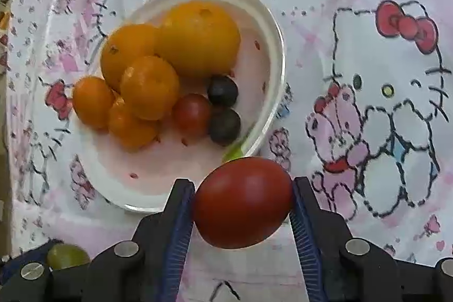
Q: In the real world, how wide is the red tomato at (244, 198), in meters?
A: 0.038 meters
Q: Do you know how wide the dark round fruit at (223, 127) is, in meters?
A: 0.022 meters
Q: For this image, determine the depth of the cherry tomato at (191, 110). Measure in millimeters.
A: 227 millimeters
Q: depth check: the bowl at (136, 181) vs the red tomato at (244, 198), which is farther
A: the bowl
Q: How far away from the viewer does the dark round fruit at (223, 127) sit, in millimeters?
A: 219 millimeters
